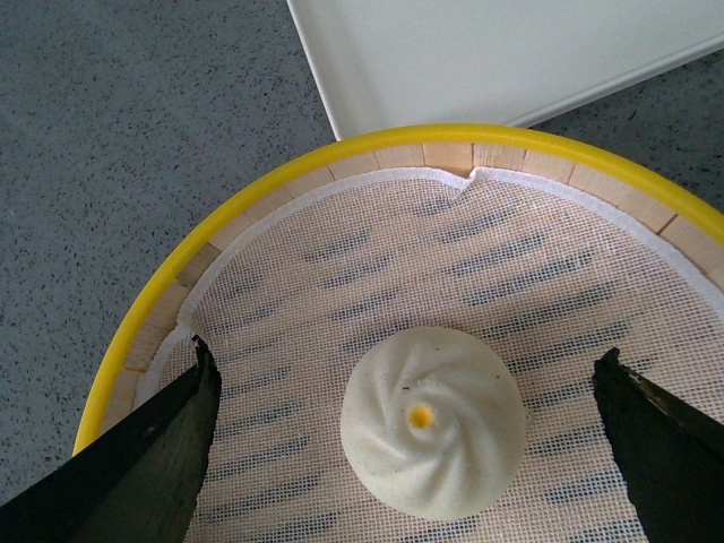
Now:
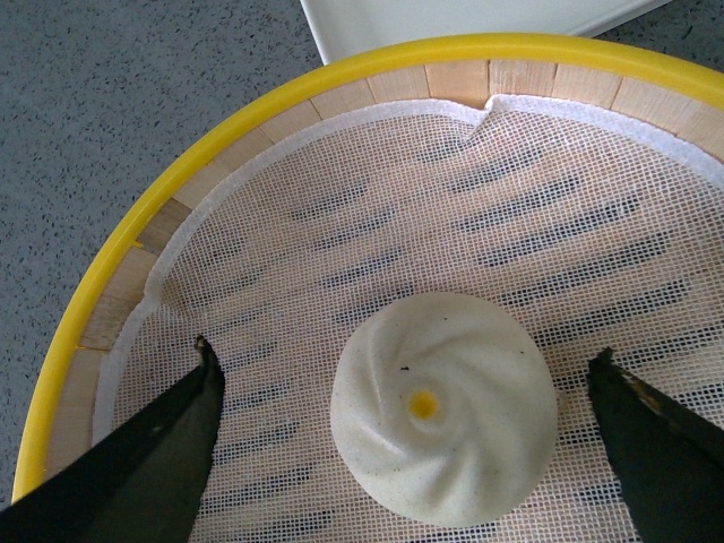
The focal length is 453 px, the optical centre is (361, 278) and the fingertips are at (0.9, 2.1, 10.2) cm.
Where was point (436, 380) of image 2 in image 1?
[430, 398]
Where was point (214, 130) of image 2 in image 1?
[247, 188]
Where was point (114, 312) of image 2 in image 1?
[152, 338]
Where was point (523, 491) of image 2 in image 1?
[498, 489]
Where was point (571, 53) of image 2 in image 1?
[536, 144]
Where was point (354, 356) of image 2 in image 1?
[362, 378]
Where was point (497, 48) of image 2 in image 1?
[479, 135]
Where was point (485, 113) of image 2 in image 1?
[470, 181]
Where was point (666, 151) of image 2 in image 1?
[611, 218]
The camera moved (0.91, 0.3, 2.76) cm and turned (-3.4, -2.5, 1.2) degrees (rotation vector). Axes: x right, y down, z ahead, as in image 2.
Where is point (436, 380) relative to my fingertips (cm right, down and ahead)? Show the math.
In image 1: (430, 398)
Lens distortion: small
Corrected for the turn = (430, 398) rotated by (3.4, 2.5, -1.2) degrees = (451, 369)
Parallax in x = 451 - 436 = 15 px
Pixels from centre = 451 - 361 = 90 px
Depth = (focal length * move right - pixels from centre * move ahead) / parallax = (453 * 0.91 - 90 * 2.76) / 15 = (412.23 - 248.4) / 15 = 163.83 / 15 = 10.9 cm
Right of the camera = (x - centre x) * depth / focal length = (436 - 361) * 10.9 / 453 = 1.8 cm
Down from the camera = (y - centre y) * depth / focal length = (380 - 278) * 10.9 / 453 = 2.5 cm
From the fingertips = (right, down, depth) - fingertips = (1.8, 2.5, 10.9) - (0.9, 2.1, 10.2) = (0.9, 0.4, 0.7) cm
Would the fingertips close on that exact spot? yes
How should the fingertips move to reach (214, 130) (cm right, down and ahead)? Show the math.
In image 1: (247, 188)
Lens distortion: small
Corrected for the turn = (247, 188) rotated by (3.4, 2.5, -1.2) degrees = (264, 163)
Parallax in x = 264 - 214 = 50 px
Pixels from centre = 264 - 361 = -97 px
Depth = (focal length * move right - pixels from centre * move ahead) / parallax = (453 * 0.91 - (-97) * 2.76) / 50 = (412.23 - (-267.72)) / 50 = 679.95 / 50 = 13.6 cm
Right of the camera = (x - centre x) * depth / focal length = (214 - 361) * 13.6 / 453 = -4.4 cm
Down from the camera = (y - centre y) * depth / focal length = (130 - 278) * 13.6 / 453 = -4.4 cm
From the fingertips = (right, down, depth) - fingertips = (-4.4, -4.4, 13.6) - (0.9, 2.1, 10.2) = (-5.3, -6.5, 3.4) cm
Would the fingertips close on that exact spot? no
